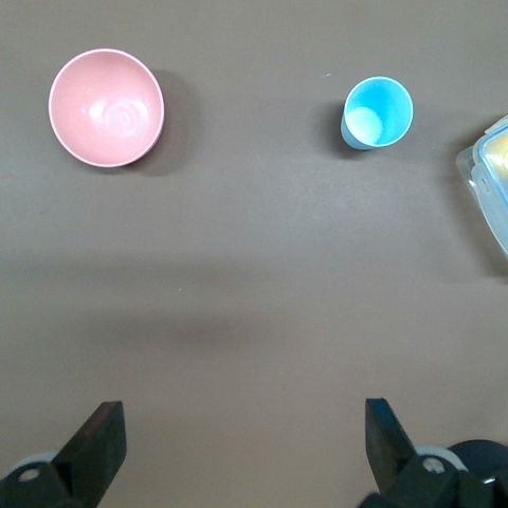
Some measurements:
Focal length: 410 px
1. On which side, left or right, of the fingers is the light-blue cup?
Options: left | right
right
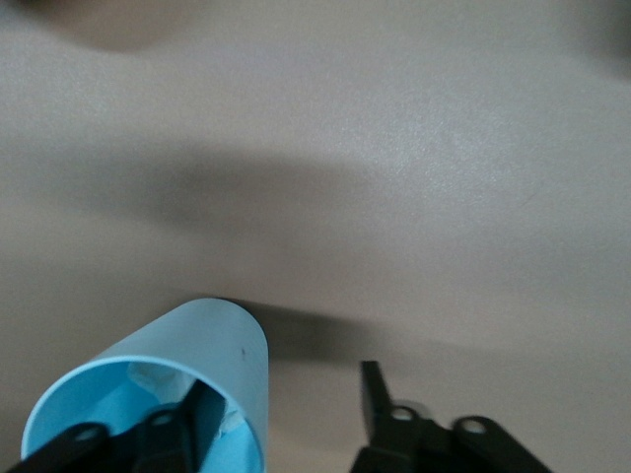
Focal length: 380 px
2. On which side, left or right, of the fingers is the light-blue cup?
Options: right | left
left
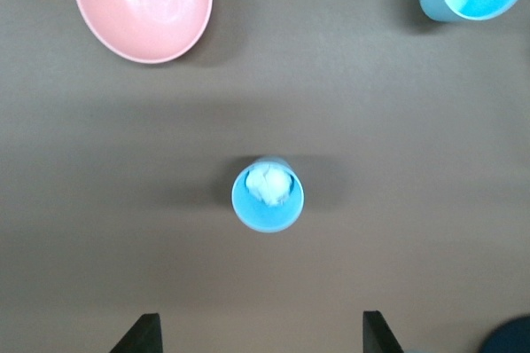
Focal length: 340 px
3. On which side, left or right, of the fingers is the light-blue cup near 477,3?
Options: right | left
right
